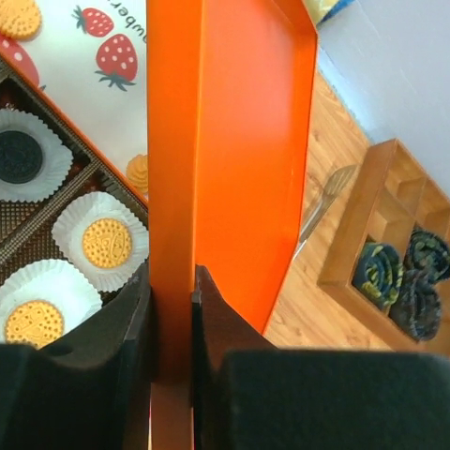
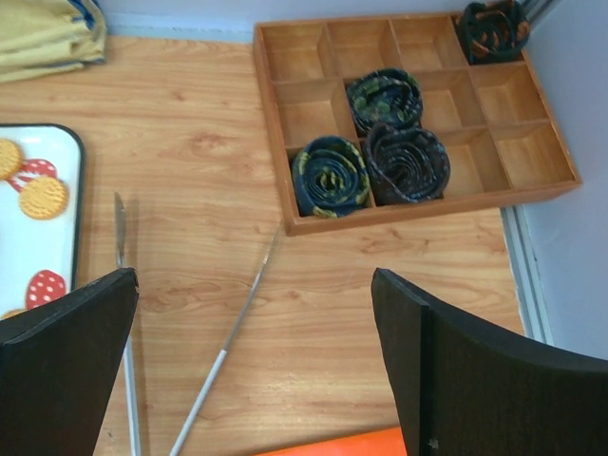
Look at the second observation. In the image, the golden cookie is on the left.
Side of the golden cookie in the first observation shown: left.
